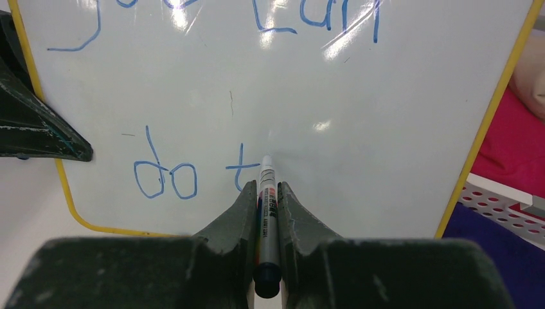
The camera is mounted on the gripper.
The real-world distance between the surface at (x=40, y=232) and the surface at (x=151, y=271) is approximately 36.2 cm.
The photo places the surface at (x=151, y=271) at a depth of 3.2 cm.
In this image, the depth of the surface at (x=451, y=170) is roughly 22.6 cm.
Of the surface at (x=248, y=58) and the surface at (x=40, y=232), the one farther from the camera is the surface at (x=40, y=232).
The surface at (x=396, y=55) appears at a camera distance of 19.2 cm.
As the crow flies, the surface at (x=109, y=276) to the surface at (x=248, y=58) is 18.8 cm.
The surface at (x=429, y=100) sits 20.3 cm from the camera.
